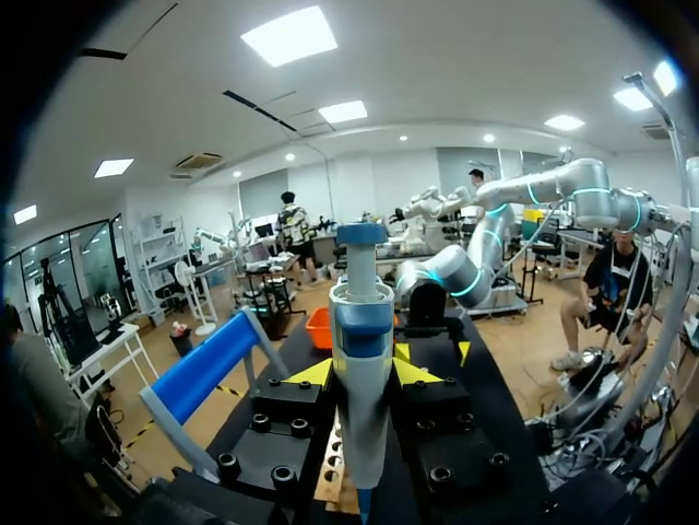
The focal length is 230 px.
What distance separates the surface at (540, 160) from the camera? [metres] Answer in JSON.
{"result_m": 4.2}
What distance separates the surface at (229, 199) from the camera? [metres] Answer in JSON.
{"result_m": 5.4}
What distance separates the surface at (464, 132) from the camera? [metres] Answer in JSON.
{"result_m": 3.5}
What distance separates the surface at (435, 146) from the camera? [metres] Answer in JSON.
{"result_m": 4.6}
